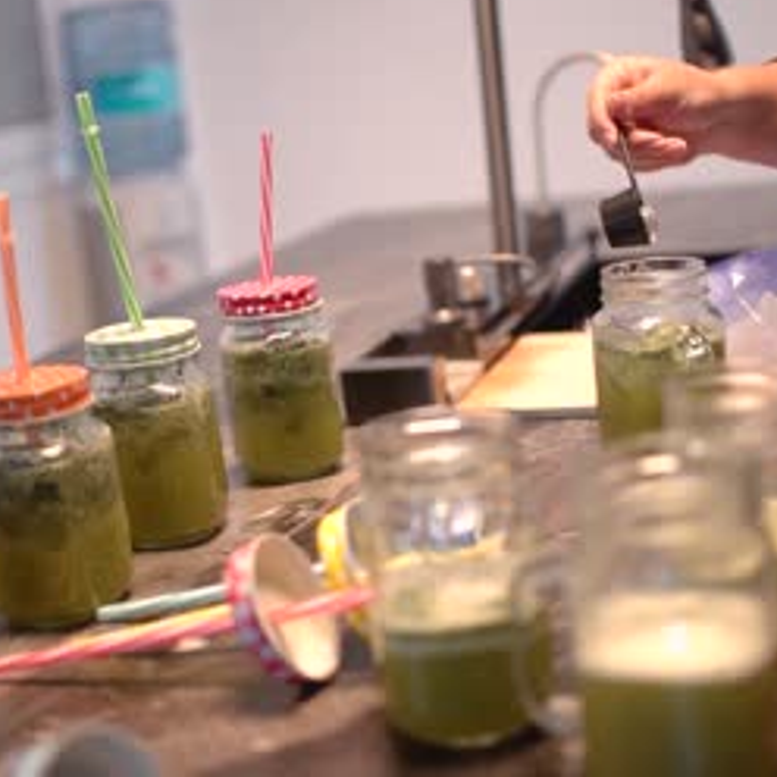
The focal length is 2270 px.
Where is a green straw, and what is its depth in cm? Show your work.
Position in the image: (108, 205)
Opposite edges: (79, 92), (136, 327)
Size in pixels = √((136 - 79)² + (327 - 92)²) = 242 px
Actual size ≈ 12.6 cm
Depth = focal length × actual size / size in pixels = 2270 × 12.6 / 242 = 118.2 cm
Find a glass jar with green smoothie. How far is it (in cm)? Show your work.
Position in the image: (449, 574)
Opposite edges: (430, 408), (465, 747)
Size in pixels = √((465 - 430)² + (747 - 408)²) = 341 px
Actual size ≈ 14.6 cm
Depth = focal length × actual size / size in pixels = 2270 × 14.6 / 341 = 97.2 cm
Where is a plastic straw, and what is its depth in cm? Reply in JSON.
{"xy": [155, 634], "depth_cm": 106.6}
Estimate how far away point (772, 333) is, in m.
1.453
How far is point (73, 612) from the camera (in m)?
1.137
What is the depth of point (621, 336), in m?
1.226
